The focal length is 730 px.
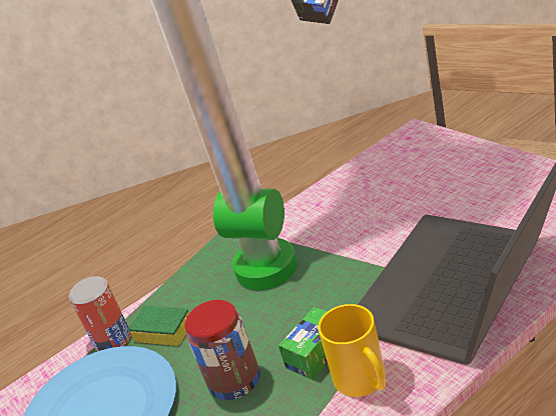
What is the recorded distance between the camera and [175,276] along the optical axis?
136.3 centimetres

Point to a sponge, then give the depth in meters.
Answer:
[159, 325], 1.205 meters

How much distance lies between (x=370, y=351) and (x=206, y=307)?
246 mm

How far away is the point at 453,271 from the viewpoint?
46.23 inches

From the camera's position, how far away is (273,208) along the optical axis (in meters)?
1.223

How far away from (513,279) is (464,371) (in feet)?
0.569

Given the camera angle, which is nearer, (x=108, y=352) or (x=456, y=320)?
(x=456, y=320)

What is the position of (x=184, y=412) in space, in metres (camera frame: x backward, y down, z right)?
(-1.079, 0.303, -0.138)

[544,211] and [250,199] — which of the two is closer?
[544,211]

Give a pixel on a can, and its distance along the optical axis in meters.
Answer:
(99, 313), 1.177 meters

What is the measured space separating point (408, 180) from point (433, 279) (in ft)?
1.061

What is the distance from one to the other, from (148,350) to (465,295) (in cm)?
51.1

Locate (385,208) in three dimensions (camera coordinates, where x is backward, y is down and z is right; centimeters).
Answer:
(-138.6, 0.1, 20.4)

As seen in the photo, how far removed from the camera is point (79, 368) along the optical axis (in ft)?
3.913

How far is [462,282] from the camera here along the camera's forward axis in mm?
1148

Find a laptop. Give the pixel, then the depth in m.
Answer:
[454,279], 1.160 m

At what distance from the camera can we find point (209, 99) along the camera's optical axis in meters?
1.080

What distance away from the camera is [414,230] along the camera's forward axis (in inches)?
50.67

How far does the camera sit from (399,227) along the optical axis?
1327mm

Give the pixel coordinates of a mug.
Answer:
[353, 355]
